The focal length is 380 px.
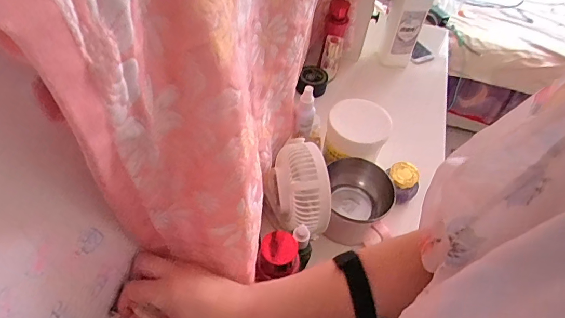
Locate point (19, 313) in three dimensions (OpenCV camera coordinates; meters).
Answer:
(-0.174, 0.102, 0.255)

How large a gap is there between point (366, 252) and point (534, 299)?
0.226m

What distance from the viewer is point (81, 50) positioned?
18.7 centimetres

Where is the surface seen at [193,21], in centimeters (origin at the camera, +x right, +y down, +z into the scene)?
(-6.1, -9.5, 26.5)

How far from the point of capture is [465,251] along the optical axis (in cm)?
27.3

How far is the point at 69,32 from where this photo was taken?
0.580 feet

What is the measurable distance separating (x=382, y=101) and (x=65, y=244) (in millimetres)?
911

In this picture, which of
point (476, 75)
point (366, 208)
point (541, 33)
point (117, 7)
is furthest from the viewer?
point (541, 33)

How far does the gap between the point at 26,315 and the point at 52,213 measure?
73 mm

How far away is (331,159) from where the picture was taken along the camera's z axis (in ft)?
2.476

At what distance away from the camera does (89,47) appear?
0.628 feet

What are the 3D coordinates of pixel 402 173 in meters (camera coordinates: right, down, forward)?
(0.228, 0.027, 0.728)

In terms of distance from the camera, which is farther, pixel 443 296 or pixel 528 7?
pixel 528 7

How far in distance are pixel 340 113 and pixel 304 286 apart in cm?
46.9

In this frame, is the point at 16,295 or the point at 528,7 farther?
the point at 528,7

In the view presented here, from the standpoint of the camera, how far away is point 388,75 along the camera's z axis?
101.9cm

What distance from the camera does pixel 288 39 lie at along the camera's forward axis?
55.5 centimetres

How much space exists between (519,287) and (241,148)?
0.232 m

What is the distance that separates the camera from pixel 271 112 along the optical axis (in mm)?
645

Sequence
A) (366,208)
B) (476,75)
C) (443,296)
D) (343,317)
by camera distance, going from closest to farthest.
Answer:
1. (443,296)
2. (343,317)
3. (366,208)
4. (476,75)

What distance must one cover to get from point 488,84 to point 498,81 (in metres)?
0.036

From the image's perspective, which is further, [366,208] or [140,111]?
[366,208]

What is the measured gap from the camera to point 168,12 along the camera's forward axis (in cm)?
25.4
